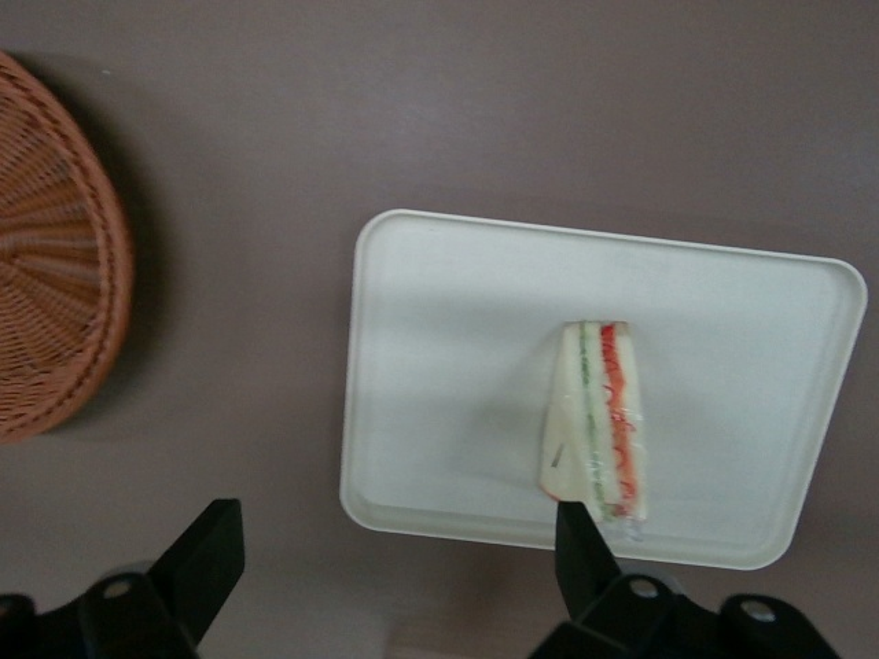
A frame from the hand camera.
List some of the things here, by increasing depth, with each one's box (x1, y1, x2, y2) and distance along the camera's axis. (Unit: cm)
1. wrapped sandwich: [540, 321, 647, 523]; 35.1 cm
2. brown wicker basket: [0, 52, 133, 442]; 39.6 cm
3. white plastic tray: [341, 210, 867, 568]; 40.9 cm

